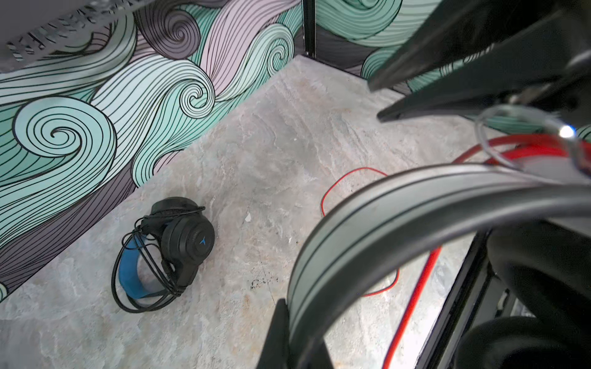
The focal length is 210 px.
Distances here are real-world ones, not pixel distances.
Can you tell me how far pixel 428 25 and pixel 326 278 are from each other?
12.9 cm

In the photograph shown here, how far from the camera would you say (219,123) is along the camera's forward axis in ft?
2.155

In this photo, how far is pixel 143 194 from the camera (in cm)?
56.1

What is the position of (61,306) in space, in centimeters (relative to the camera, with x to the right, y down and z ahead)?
(-49.6, 23.4, 44.5)

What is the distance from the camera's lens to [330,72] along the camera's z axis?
2.351 feet

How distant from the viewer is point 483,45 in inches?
4.75

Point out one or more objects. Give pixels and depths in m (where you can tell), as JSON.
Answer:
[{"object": "red cable", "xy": [413, 303]}, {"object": "headband", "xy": [416, 204], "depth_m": 0.060}, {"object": "black headset", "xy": [182, 243], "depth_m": 0.381}]

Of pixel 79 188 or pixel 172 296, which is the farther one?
pixel 79 188

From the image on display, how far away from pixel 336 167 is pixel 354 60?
17.49 inches

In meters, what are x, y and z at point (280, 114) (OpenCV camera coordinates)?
(-0.032, -0.219, 0.645)

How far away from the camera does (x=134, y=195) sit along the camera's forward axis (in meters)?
0.562

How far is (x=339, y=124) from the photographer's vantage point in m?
0.598

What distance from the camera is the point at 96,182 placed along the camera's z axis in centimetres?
51.4

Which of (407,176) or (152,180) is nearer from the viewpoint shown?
(407,176)

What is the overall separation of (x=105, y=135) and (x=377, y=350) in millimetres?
703

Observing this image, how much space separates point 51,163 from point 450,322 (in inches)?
32.70

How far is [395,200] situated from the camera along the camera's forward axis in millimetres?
65

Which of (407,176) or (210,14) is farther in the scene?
(210,14)
